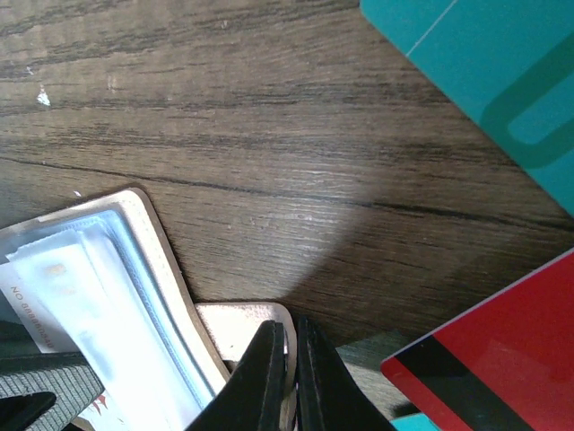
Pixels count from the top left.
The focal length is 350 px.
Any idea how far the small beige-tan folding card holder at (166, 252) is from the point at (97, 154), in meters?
0.036
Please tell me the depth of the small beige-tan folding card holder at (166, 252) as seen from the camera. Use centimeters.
10.3
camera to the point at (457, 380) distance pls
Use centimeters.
7.4
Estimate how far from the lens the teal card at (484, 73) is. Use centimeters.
5.4
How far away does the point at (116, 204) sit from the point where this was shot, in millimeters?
103
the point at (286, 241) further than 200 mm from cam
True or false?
False
